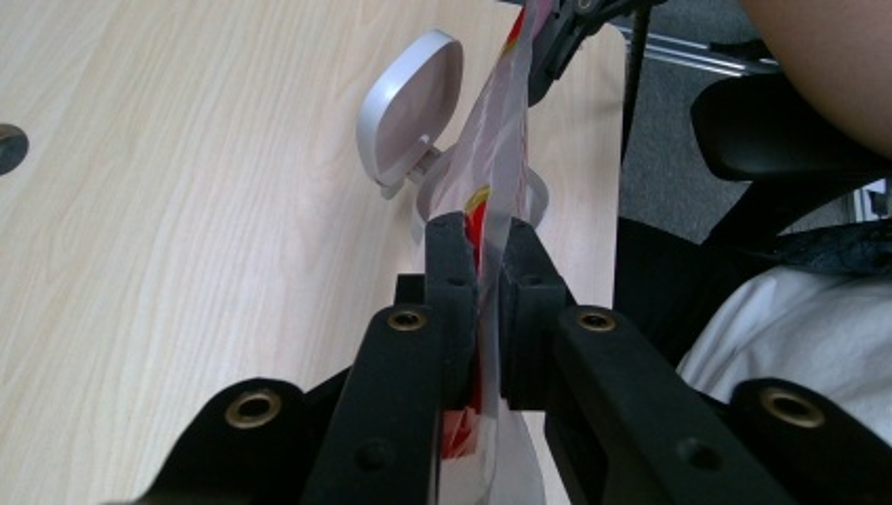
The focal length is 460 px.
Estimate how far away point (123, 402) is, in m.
0.318
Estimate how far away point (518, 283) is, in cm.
8.4
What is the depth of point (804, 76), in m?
0.316
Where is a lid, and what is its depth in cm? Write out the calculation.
Pixel: (411, 104)
Endpoints: (378, 183), (438, 30)
Size in pixels = √((438 - 378)² + (183 - 30)²) = 164 px
Physical size ≈ 8.1 cm
Depth = focal length × physical size / size in pixels = 460 × 8.1 / 164 = 22.7 cm
